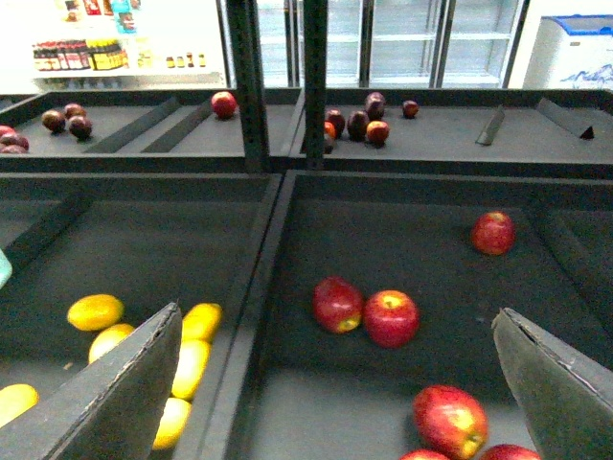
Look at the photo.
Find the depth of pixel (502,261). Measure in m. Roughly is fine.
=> 0.76 m
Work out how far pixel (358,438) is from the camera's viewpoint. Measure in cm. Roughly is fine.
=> 47 cm
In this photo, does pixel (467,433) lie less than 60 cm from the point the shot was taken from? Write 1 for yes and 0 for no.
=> 1
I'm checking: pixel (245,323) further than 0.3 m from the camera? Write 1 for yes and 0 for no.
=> 1
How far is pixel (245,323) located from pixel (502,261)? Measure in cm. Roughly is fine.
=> 54 cm
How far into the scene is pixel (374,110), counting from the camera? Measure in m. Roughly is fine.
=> 1.35 m
